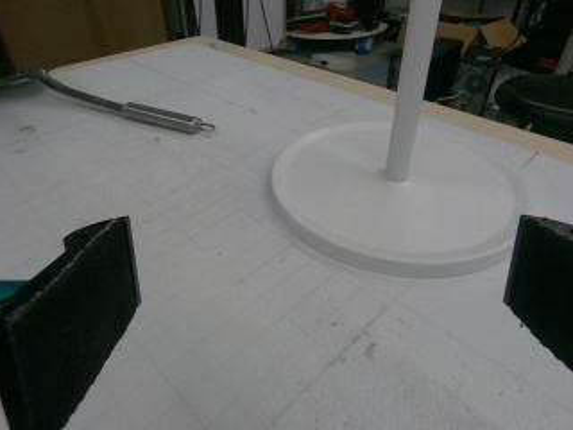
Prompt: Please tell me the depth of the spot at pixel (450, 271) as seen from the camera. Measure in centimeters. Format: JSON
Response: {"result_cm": 25.1}

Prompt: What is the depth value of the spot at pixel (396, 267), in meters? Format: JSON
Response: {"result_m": 0.251}

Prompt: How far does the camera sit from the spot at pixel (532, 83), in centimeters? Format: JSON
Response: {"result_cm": 109.9}

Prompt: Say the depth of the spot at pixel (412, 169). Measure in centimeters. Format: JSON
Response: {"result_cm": 33.8}

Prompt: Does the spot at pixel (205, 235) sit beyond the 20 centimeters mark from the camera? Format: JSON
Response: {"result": true}

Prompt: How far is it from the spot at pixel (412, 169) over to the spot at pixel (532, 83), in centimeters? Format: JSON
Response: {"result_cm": 101.5}

